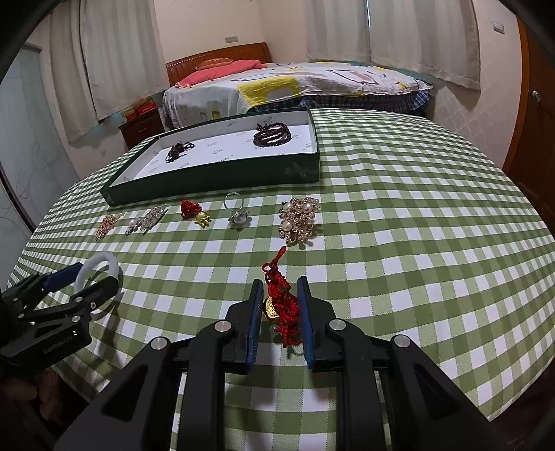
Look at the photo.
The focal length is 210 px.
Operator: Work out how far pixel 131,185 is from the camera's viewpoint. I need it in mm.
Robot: 234 millimetres
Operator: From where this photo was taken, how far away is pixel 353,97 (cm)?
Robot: 75.0 centimetres
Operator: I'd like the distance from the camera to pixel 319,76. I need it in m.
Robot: 0.651 metres
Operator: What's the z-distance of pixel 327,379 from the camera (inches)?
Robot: 3.8 inches
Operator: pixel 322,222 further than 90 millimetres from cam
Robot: Yep
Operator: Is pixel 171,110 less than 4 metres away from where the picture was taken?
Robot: Yep
